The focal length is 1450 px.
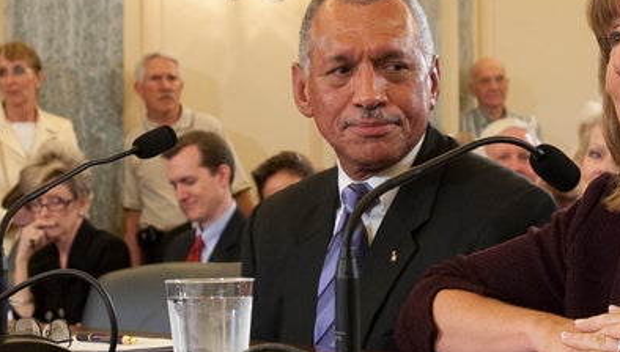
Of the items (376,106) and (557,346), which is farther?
(376,106)

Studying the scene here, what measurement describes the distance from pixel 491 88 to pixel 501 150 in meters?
2.21

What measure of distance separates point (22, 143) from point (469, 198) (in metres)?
4.12

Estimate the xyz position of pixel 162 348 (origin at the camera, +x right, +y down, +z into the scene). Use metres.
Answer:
(-0.24, 0.28, 2.37)

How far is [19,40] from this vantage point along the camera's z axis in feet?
22.5

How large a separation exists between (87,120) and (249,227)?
405 centimetres

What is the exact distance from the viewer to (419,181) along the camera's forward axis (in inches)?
115

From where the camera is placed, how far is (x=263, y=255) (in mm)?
3026

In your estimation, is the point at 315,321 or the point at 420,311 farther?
the point at 315,321

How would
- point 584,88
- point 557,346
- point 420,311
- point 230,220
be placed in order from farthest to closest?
point 584,88
point 230,220
point 420,311
point 557,346

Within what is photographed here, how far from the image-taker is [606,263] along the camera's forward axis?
7.75 feet

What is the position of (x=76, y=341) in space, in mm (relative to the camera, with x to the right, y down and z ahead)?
(-408, 290, 2550)

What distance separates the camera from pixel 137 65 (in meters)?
7.15

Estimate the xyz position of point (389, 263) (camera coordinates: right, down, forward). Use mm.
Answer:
(154, 170, 2803)

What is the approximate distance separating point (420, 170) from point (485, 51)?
283 inches

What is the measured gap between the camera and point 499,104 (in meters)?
8.24

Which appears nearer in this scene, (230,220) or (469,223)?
(469,223)

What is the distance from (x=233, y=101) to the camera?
7.67 meters

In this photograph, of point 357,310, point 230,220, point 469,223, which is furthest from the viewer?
point 230,220

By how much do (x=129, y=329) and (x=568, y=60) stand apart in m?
5.83

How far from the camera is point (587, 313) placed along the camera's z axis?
236 cm

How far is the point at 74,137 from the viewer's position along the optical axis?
6895 millimetres

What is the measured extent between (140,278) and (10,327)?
789 millimetres
